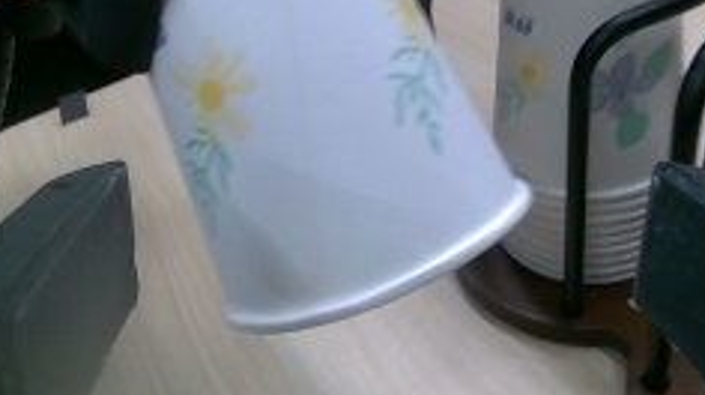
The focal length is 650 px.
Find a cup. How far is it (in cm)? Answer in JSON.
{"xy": [356, 193], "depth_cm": 11.8}
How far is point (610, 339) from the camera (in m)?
0.232
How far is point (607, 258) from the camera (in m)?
0.238
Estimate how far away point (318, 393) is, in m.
0.247
